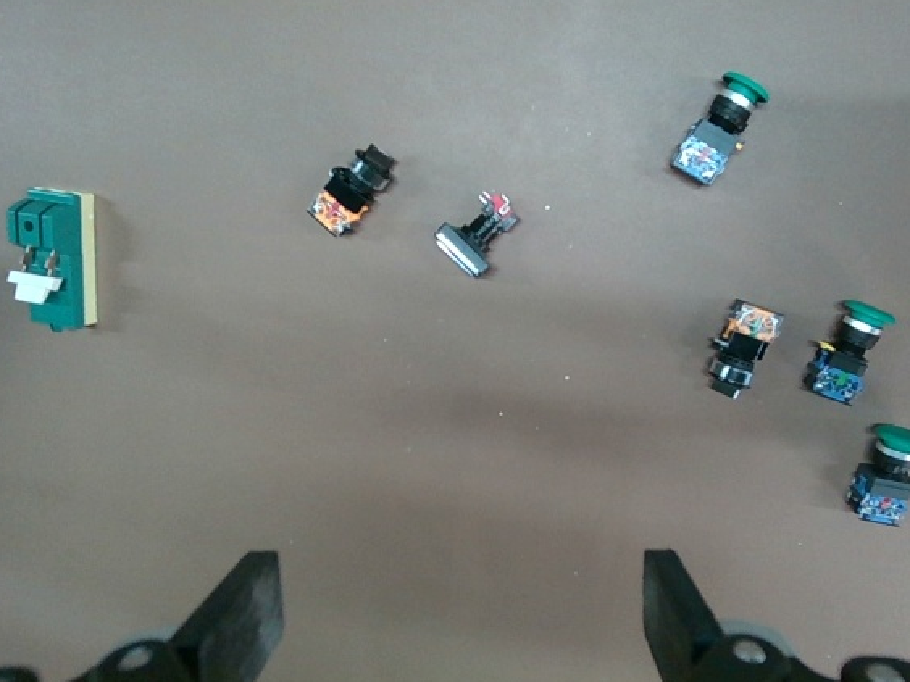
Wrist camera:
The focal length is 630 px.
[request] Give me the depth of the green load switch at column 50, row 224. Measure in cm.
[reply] approx. 52.0 cm
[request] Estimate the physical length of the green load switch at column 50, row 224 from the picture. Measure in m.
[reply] approx. 0.124 m
